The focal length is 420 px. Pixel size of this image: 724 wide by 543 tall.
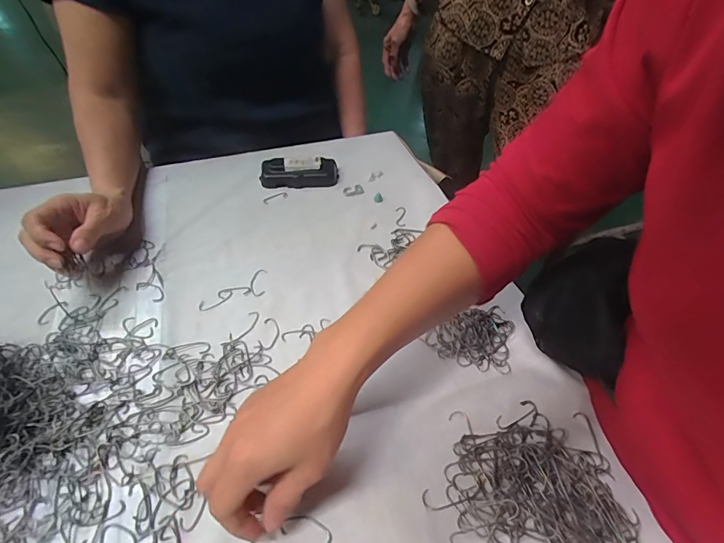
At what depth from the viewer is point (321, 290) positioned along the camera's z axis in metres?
0.459

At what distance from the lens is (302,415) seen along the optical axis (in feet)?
0.817

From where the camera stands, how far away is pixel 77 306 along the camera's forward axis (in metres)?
0.426

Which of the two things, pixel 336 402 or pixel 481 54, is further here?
pixel 481 54

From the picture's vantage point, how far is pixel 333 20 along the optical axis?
2.735 ft

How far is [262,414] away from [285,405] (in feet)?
0.053

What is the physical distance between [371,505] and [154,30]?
2.174 ft

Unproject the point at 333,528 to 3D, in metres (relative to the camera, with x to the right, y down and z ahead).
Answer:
(-0.021, 0.183, 0.297)

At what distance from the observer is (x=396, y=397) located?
37.0 cm

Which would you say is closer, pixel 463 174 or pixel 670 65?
pixel 670 65

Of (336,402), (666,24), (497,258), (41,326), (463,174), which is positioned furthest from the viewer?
(463,174)

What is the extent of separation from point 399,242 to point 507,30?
0.719 m

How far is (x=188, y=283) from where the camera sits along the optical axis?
1.500 feet

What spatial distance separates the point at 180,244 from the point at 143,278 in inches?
2.36

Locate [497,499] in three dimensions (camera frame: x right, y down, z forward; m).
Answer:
(0.100, 0.169, 0.307)

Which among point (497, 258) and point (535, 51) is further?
point (535, 51)

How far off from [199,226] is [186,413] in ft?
0.846

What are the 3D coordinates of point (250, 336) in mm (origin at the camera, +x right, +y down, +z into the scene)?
(-110, 64, 411)

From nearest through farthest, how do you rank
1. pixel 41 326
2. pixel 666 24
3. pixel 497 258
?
pixel 666 24, pixel 497 258, pixel 41 326

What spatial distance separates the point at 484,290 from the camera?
0.325 m

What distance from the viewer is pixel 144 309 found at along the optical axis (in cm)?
42.9

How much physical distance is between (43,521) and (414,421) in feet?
0.927

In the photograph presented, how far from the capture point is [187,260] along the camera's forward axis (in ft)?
1.581
